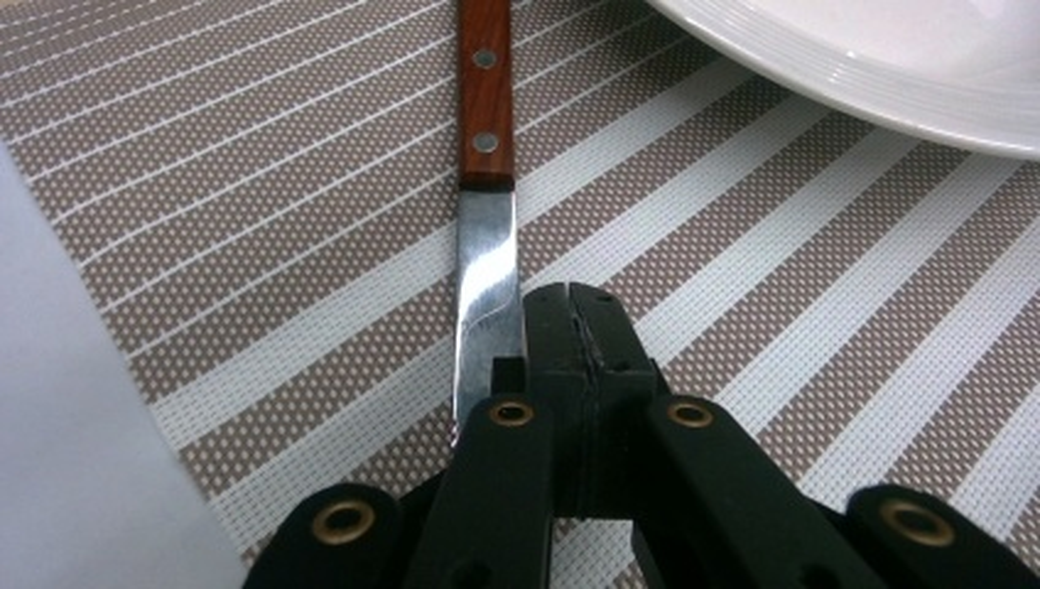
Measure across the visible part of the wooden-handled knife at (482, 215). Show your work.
Physical span: about 1.2 cm
Endpoints: (459, 215), (513, 216)
Apparent span = sqrt((513 - 459)^2 + (216 - 215)^2) = 54 px
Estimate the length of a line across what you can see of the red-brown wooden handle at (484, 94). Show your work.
Physical span: about 1.3 cm
Endpoints: (459, 94), (511, 94)
Apparent span = 511 - 459 = 52 px
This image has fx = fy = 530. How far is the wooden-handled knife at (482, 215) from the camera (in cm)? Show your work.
Distance from the camera = focal length * physical span / apparent span = 530 * 1.2 / 54 = 11.8 cm
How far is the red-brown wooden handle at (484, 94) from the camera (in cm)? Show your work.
Distance from the camera = focal length * physical span / apparent span = 530 * 1.3 / 52 = 13.2 cm
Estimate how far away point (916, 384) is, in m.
0.118
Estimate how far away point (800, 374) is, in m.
0.117
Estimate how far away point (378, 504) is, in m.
0.058
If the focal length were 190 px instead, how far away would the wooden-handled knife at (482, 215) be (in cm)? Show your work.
Distance from the camera = focal length * physical span / apparent span = 190 * 1.2 / 54 = 4.2 cm
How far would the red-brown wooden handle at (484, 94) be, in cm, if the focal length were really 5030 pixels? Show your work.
Distance from the camera = focal length * physical span / apparent span = 5030 * 1.3 / 52 = 125.8 cm
